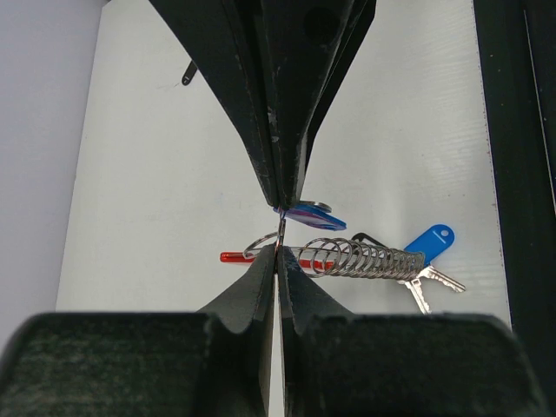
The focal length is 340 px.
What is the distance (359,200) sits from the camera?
1.103 feet

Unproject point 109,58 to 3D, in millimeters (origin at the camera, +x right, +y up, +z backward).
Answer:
(-342, 313, -680)

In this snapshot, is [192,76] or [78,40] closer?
[192,76]

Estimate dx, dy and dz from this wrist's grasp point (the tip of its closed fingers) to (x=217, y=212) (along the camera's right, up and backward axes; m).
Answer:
(-0.078, 0.019, -0.287)

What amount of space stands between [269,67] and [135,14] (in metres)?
0.728

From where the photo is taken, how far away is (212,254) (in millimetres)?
427

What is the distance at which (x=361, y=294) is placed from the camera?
0.316 m

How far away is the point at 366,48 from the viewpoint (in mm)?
365

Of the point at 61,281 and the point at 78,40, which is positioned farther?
the point at 78,40

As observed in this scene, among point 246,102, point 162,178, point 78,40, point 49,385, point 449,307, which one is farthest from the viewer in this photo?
point 78,40

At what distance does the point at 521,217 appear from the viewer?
0.862 ft

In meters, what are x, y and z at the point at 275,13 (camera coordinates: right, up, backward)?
(-0.001, 0.044, -0.074)

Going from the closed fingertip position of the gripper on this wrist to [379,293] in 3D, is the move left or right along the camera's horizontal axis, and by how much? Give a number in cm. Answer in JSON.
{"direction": "right", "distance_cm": 9.2}

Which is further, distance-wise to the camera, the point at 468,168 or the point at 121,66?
the point at 121,66

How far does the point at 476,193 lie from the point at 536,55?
4.78 inches

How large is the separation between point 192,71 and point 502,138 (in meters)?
0.427

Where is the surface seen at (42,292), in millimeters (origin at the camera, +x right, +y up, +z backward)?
(-426, -141, -605)

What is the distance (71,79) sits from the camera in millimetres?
683

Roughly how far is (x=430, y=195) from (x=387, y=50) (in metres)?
0.163

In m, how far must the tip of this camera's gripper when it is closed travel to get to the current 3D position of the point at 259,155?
0.051

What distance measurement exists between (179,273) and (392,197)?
0.289 metres

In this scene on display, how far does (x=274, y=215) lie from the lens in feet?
1.273

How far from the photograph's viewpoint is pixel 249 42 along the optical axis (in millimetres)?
83

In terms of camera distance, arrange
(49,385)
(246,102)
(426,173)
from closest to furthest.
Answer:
1. (49,385)
2. (246,102)
3. (426,173)

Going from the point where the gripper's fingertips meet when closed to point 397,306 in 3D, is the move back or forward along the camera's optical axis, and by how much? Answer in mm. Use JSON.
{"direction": "forward", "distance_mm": 148}

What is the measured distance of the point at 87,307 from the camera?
0.552 metres

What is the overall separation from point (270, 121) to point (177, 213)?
400mm
